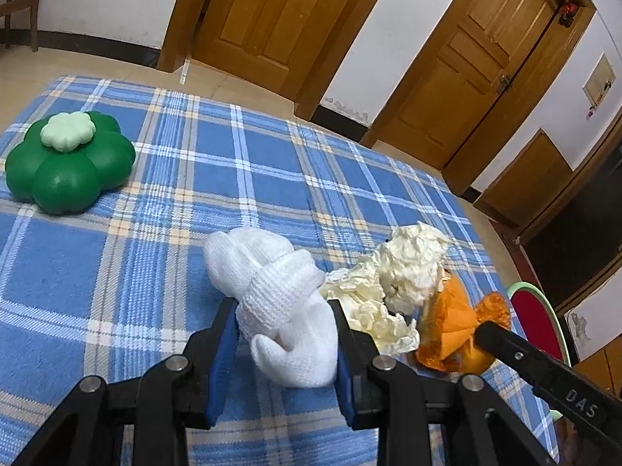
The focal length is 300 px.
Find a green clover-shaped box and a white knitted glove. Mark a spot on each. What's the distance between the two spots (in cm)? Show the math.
Green clover-shaped box: at (62, 181), depth ~ 13.6 cm
White knitted glove: at (287, 321), depth ~ 10.0 cm
Offset in the image plane ~ 14.2 cm
Depth offset = 13.6 - 10.0 = 3.6 cm
Straight-line distance = sqrt(offset in the image plane**2 + depth offset**2) = sqrt(14.2**2 + 3.6**2) = 14.6 cm
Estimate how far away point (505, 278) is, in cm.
159.2
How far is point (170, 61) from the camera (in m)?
1.46
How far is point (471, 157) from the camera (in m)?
1.93
